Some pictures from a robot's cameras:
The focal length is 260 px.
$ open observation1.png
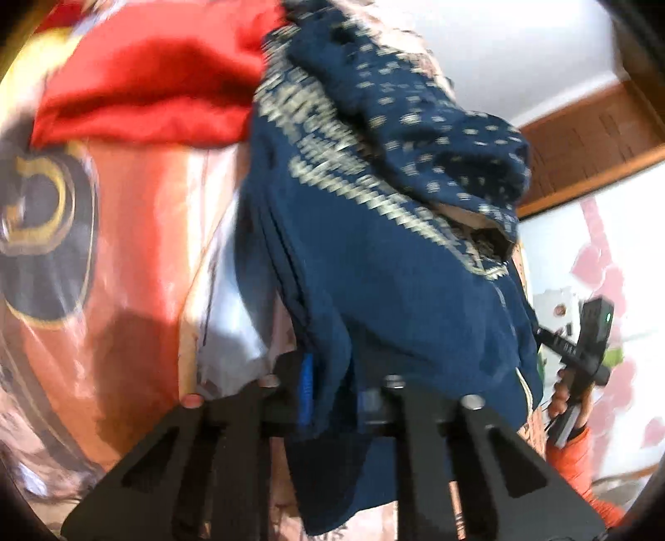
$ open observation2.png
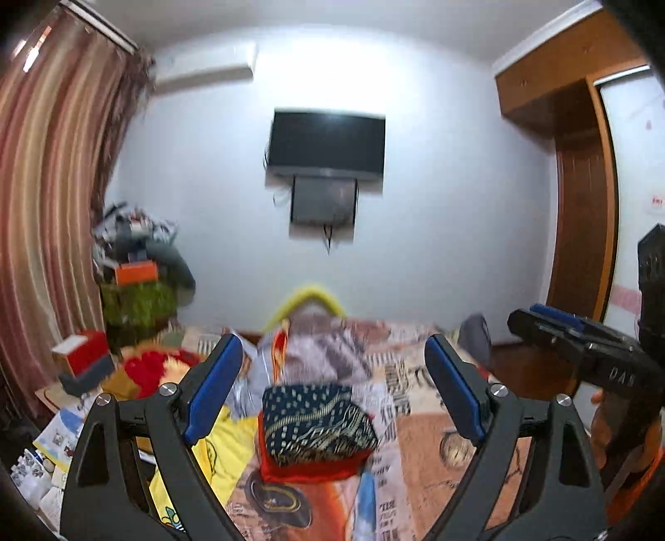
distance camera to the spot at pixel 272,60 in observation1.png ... 13.4 centimetres
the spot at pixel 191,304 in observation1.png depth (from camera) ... 11.0 centimetres
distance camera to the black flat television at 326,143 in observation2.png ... 145.2 centimetres
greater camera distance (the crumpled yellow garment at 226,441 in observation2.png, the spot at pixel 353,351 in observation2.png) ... the spot at pixel 353,351 in observation2.png
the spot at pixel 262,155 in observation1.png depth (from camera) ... 13.8 centimetres
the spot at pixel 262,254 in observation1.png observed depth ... 13.6 centimetres
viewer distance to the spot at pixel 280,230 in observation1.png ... 11.7 centimetres
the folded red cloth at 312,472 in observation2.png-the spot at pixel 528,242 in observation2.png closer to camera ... the folded red cloth at 312,472 in observation2.png
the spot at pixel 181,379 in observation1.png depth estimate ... 9.6 centimetres
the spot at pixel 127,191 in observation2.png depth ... 145.9 centimetres
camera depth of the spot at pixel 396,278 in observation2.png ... 168.8 centimetres
